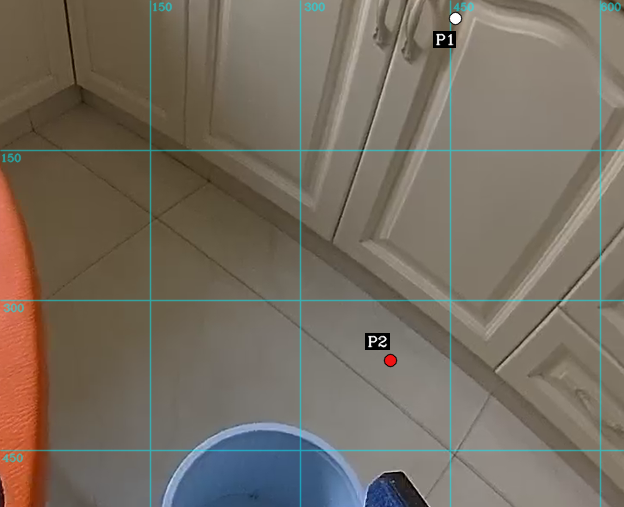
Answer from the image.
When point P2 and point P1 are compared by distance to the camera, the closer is point P1.
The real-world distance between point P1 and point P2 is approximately 665mm.
